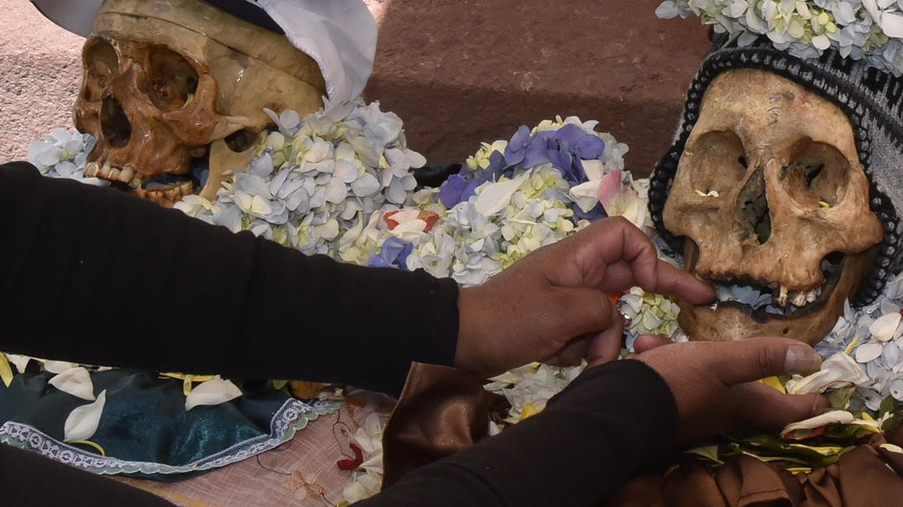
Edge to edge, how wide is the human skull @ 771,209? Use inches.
Around 5.9 in, I'd say.
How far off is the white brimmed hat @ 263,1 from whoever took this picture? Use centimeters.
Depth: 100.3 cm.
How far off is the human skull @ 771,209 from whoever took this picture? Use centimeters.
84.5 cm, roughly.
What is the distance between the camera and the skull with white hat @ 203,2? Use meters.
1.007 m, roughly.
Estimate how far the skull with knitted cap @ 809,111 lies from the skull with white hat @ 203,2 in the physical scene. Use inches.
It comes to 16.5 in.
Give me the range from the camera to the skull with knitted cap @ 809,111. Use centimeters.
About 84.7 cm from the camera.
